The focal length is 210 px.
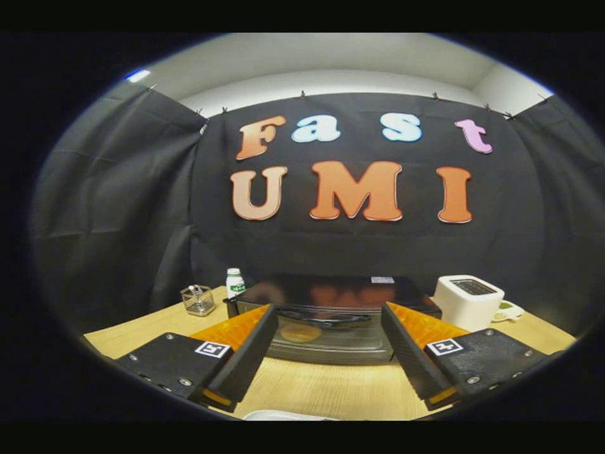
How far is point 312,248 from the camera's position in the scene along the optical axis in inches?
32.50

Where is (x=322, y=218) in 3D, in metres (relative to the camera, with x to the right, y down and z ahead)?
(0.077, -0.038, 0.798)

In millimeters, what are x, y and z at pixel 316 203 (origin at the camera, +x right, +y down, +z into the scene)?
(53, -106, 799)

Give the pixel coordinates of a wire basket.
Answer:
(197, 300)

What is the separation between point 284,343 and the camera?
36.9 centimetres

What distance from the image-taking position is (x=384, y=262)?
0.735m

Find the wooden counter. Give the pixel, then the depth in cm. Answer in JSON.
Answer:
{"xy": [324, 389], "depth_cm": 26.2}

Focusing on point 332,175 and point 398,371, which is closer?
point 398,371

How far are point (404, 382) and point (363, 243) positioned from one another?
582mm

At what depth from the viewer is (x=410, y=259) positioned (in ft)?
2.296

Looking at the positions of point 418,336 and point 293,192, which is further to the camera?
point 293,192

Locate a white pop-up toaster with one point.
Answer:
(467, 302)

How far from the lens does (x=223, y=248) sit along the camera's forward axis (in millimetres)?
999

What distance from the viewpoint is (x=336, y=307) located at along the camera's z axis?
1.169 feet

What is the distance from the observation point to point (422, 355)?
0.212 feet

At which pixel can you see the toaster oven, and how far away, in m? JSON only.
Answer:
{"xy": [329, 323], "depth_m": 0.299}

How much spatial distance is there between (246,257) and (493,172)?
119.4cm

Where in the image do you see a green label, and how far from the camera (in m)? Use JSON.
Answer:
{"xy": [234, 282], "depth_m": 0.601}

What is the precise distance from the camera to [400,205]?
699mm

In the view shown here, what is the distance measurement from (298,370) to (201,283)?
970 mm

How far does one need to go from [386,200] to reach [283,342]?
0.626 m

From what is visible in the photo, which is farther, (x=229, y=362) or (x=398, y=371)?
(x=398, y=371)
